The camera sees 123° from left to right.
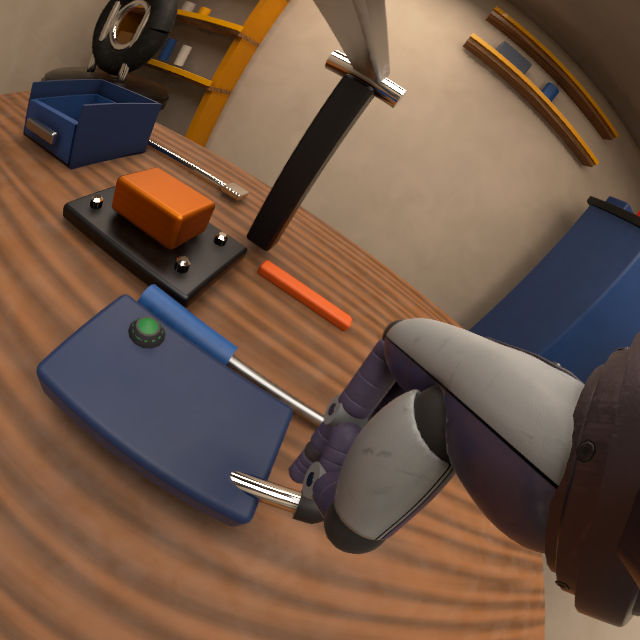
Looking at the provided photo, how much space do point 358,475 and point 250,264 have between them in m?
0.450

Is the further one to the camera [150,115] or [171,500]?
[150,115]

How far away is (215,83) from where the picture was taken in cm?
172.7

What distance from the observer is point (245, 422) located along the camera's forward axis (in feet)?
0.746

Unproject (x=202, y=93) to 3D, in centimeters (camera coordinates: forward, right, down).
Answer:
(202.7, -107.2, -206.7)

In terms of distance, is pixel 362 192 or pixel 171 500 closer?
pixel 171 500

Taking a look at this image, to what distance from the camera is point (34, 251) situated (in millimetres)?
250

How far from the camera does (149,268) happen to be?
1.049ft

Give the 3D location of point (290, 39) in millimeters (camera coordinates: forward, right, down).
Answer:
(1659, -240, -2280)

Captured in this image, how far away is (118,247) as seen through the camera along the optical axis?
31.1 cm

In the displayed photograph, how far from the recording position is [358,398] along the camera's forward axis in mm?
139

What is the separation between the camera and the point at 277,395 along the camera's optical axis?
12.52 inches

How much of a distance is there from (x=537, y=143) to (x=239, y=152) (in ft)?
8.391

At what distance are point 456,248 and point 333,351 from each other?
2.317m

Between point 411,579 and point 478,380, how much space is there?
346mm

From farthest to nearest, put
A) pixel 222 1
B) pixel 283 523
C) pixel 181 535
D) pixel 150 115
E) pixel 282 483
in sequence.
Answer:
pixel 222 1 > pixel 150 115 > pixel 282 483 > pixel 283 523 > pixel 181 535

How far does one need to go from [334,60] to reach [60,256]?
456 mm

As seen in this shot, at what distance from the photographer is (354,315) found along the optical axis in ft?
1.841

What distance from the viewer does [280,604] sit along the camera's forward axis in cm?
17.5

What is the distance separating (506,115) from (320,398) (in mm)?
2571

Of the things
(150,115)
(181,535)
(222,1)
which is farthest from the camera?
(222,1)

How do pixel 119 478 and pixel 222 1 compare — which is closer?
pixel 119 478

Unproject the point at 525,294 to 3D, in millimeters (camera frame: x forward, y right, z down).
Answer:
(1835, 1513, -188)
